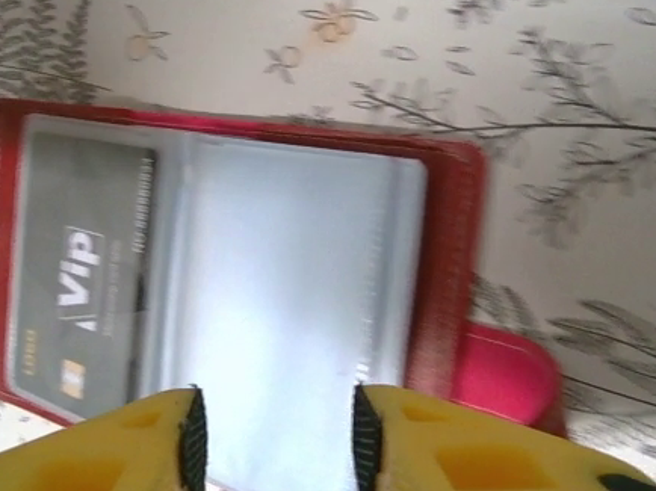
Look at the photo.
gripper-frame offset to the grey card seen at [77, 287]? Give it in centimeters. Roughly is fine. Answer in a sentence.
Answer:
It's 6 cm left, 3 cm down and 8 cm forward in the gripper's frame.
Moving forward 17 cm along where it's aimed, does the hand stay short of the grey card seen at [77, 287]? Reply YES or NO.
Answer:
NO
